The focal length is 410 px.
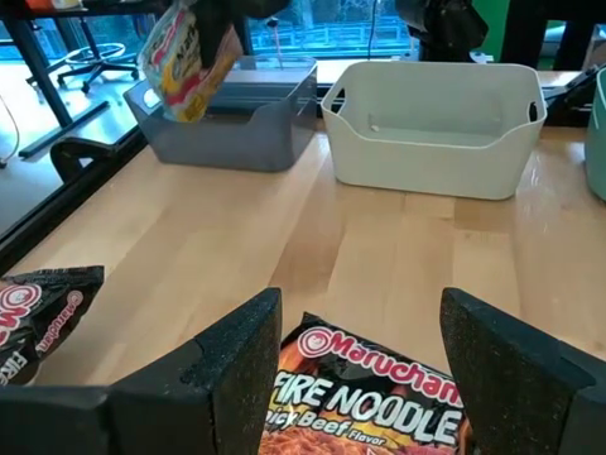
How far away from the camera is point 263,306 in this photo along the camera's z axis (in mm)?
92

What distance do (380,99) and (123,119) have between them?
2.73 meters

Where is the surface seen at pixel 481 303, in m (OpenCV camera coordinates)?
(0.041, 0.018, 0.091)

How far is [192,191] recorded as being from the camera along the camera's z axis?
0.45 m

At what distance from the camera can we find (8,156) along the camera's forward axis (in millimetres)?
2537

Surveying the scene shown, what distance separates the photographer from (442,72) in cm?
43.4

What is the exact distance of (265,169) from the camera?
1.510 feet

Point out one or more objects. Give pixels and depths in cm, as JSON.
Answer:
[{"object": "Fire Noodle packet", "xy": [370, 405], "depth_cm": 21.8}]

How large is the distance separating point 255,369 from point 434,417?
167 millimetres

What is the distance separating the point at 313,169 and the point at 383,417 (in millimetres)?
296

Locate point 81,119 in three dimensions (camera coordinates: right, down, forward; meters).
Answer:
(-1.500, -0.731, 2.829)

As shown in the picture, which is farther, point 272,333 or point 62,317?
point 62,317

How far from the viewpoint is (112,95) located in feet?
10.41

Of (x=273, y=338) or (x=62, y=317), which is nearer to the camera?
(x=273, y=338)

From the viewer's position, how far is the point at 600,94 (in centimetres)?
33.8

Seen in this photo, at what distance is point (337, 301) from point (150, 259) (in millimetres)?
176

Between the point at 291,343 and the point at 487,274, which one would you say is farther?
the point at 487,274

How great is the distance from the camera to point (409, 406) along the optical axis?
21.5 centimetres
